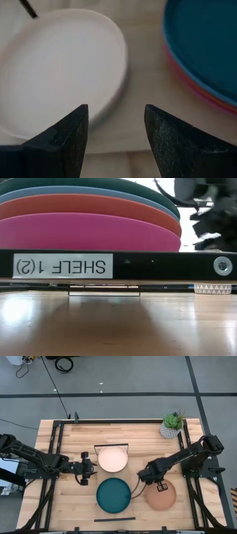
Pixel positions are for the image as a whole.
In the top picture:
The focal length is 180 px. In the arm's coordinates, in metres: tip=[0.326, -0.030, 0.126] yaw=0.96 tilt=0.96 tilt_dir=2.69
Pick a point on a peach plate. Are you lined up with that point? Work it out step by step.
Peach plate: pixel (56, 70)
Going straight down, the gripper lands at: (132, 147)
Offset right in the picture ~ -0.091 m
Offset up in the picture ~ 0.101 m
Picture right, in the arm's axes = (cos(yaw), sin(yaw)) = (cos(0.96), sin(0.96)) = (0.574, 0.819)
Picture up, in the arm's axes = (-sin(yaw), cos(yaw)) = (-0.819, 0.574)
Move = offset right * picture right + offset up * picture up = -0.091 * (0.574, 0.819) + 0.101 * (-0.819, 0.574) = (-0.135, -0.017) m
Goal = tip + move = (0.326, -0.030) + (-0.135, -0.017) = (0.191, -0.047) m
Length of the move = sqrt((-0.135)**2 + (-0.017)**2) = 0.136 m
Lined up (within 0.02 m)? 0.136 >= 0.02, so no
